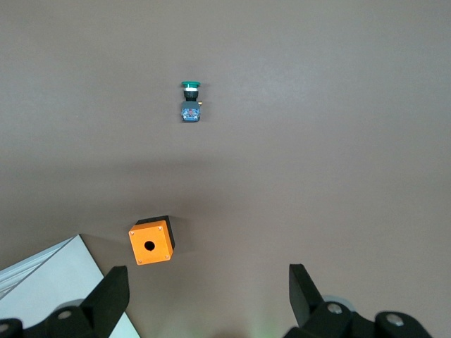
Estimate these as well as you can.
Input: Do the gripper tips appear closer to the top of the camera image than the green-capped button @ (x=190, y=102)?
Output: no
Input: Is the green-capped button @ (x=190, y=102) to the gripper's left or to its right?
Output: left
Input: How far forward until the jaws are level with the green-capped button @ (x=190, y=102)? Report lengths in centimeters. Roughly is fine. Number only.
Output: 41
